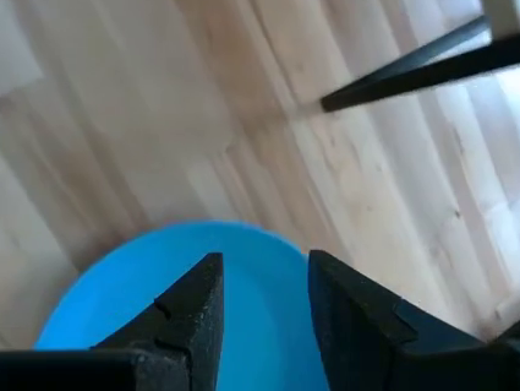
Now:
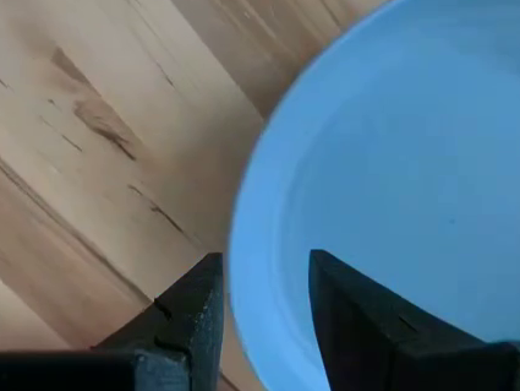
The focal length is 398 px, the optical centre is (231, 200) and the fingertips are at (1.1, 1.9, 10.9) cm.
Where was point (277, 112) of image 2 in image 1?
[89, 270]
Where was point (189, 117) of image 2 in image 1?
[27, 268]
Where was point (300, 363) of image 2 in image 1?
out of view
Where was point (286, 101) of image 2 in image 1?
[98, 264]
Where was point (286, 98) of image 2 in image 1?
[99, 263]
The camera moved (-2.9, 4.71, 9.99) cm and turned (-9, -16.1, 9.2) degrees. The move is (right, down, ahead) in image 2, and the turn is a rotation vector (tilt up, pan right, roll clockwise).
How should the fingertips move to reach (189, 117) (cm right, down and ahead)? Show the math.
Match in image 1: (27, 268)
Lens distortion: small
Corrected for the turn = (27, 268) rotated by (9, 16.1, -9.2) degrees = (162, 221)
Shift in y = 221 − 117 = 104 px
Pixels from centre = 221 − 200 = 21 px
Depth = (focal length × move down − pixels from centre × move ahead) ÷ shift = (398 × 4.71 − 21 × 9.99) ÷ 104 = (1874.58 − 209.79) ÷ 104 = 1664.79 ÷ 104 = 16.0 cm
Right of the camera = (x − centre x) × depth ÷ focal length = (189 − 231) × 16.0 ÷ 398 = -1.7 cm
Down from the camera = (y − centre y) × depth ÷ focal length = (117 − 200) × 16.0 ÷ 398 = -3.3 cm
Offset = (right, down, depth) − fingertips = (-1.7, -3.3, 16.0) − (1.1, 1.9, 10.9) = (-2.8, -5.2, 5.1) cm
Between the fingers? no
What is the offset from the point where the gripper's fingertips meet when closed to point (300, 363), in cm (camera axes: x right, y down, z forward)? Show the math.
Match in image 1: out of view, so can't triangulate
Depth by eye ≈ 17.4 cm
Right of the camera = (x − centre x) × depth ÷ focal length = (300 − 231) × 17.4 ÷ 398 = 3.0 cm
Down from the camera = (y − centre y) × depth ÷ focal length = (363 − 200) × 17.4 ÷ 398 = 7.1 cm
Offset = (right, down, depth) − fingertips = (3.0, 7.1, 17.4) − (1.1, 1.9, 10.9) = (1.9, 5.2, 6.5) cm
Between the fingers? no
